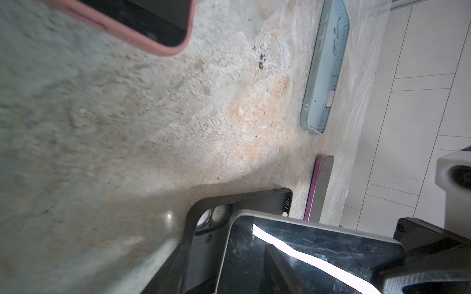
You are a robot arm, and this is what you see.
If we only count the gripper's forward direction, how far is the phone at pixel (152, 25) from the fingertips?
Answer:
2.1 cm
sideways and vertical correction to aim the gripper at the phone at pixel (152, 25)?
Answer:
2.9 cm to the left; 10.2 cm up
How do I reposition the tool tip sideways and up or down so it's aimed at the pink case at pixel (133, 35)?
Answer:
3.5 cm to the left; 9.8 cm up
